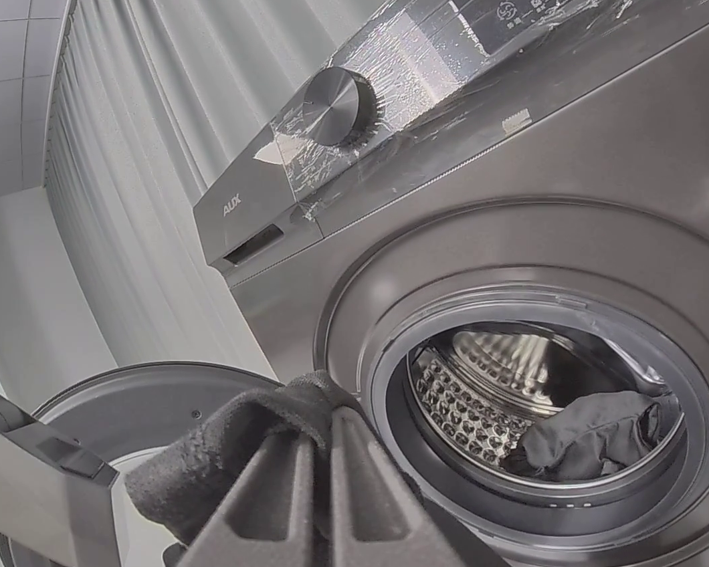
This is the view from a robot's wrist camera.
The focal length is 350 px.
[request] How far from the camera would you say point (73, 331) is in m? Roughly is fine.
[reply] 3.0
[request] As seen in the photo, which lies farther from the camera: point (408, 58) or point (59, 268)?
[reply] point (59, 268)
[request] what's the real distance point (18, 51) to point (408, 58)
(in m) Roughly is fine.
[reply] 3.1
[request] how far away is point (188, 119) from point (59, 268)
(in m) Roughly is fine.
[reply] 3.4
